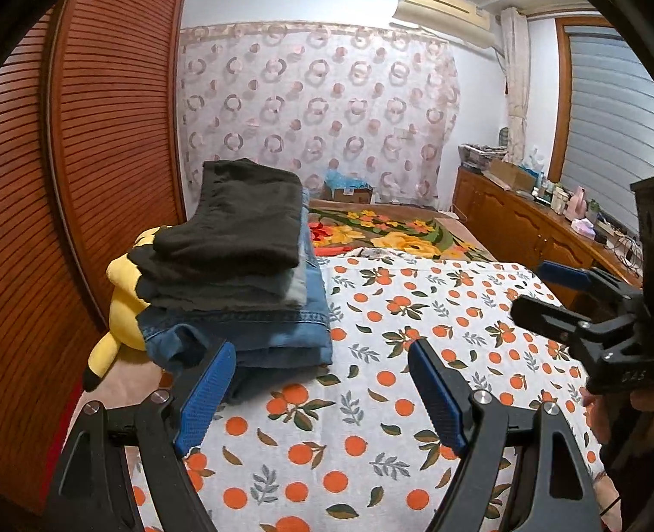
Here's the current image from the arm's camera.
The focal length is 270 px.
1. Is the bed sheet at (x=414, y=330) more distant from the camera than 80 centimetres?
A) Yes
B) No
B)
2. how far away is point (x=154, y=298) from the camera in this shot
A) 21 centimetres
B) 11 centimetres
A)
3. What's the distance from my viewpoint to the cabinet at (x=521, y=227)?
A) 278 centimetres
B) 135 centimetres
B)
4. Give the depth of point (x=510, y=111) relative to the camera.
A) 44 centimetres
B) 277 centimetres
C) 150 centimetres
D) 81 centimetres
C)
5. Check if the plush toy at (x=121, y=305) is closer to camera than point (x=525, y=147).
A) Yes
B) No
A)
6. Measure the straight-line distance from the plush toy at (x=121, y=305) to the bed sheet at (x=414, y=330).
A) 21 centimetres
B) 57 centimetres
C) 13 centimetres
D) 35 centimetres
B)
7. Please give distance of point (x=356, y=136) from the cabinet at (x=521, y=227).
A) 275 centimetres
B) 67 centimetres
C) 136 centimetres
C)
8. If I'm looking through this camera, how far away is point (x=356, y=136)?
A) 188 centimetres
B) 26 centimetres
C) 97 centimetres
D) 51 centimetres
A)
